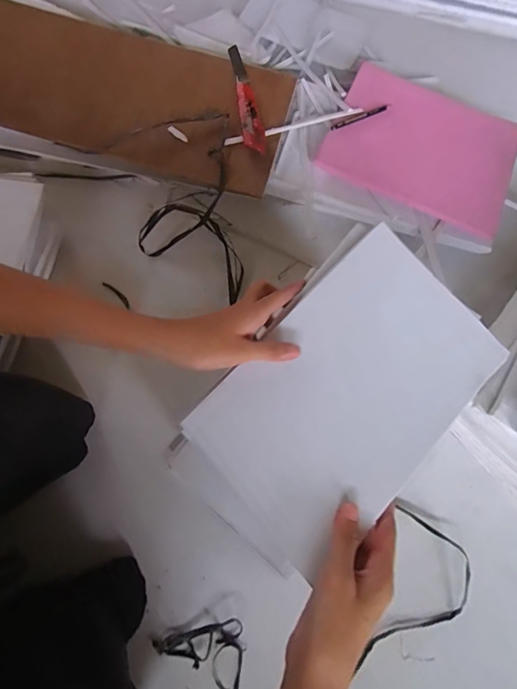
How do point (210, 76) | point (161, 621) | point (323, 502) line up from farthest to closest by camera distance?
1. point (210, 76)
2. point (161, 621)
3. point (323, 502)

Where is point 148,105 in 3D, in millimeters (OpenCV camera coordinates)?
(-166, -362, 576)

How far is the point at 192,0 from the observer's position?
67.2 centimetres

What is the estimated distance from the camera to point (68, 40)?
0.567 m

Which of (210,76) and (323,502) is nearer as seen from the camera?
(323,502)

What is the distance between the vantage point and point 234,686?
534 millimetres

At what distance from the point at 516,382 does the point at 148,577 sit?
479 millimetres

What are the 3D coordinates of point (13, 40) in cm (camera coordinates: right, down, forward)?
(-38.4, -47.5, 56.8)

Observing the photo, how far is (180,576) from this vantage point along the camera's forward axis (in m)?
0.541

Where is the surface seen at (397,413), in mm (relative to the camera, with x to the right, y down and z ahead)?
(122, 57, 396)

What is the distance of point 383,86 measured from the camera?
610 millimetres

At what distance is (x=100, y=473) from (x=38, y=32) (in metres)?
0.669

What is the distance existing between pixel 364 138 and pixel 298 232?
0.568 feet

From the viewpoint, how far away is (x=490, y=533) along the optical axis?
1.938ft

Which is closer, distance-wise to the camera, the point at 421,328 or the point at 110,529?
the point at 421,328

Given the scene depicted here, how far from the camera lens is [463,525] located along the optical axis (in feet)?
1.931

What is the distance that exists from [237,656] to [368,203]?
0.588 meters

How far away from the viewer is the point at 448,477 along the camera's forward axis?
0.590 m

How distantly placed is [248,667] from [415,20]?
3.349 ft

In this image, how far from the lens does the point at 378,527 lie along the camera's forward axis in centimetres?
36.1

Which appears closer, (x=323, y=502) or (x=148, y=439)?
(x=323, y=502)

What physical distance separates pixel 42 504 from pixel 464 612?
516 millimetres

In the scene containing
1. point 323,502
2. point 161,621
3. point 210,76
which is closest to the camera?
point 323,502
